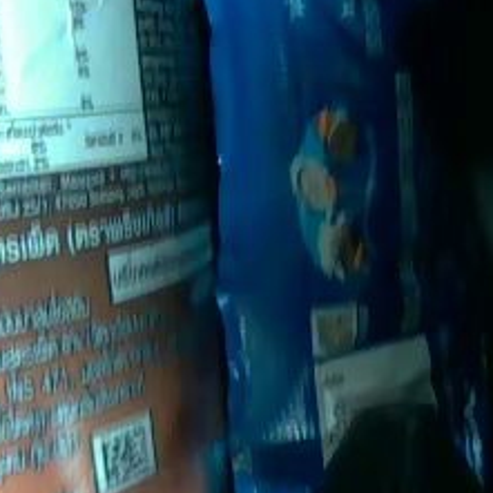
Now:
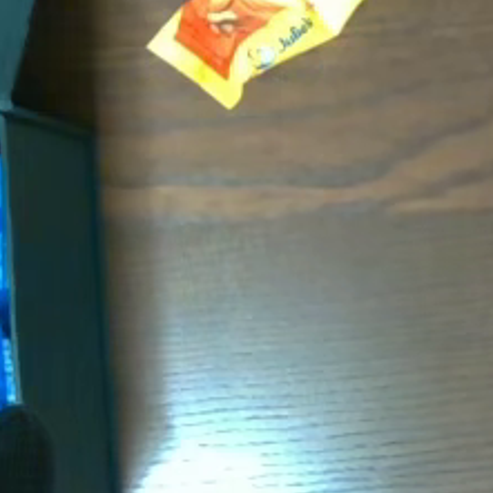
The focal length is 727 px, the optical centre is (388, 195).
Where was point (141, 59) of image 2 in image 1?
out of view
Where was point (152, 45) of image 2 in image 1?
out of view
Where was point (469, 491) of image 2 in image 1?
out of view
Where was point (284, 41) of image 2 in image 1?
out of view
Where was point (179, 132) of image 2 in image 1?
out of view
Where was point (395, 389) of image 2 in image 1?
out of view
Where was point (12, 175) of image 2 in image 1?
out of view
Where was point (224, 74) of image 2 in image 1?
out of view
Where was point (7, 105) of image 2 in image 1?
out of view
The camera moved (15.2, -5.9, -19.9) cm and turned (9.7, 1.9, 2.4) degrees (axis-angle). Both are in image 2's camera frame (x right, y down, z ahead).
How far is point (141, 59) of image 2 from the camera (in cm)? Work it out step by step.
In image 1: out of view, so can't triangulate
Estimated depth ~ 34.4 cm
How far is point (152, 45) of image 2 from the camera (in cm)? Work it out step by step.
In image 1: out of view, so can't triangulate
Estimated depth ~ 34.3 cm
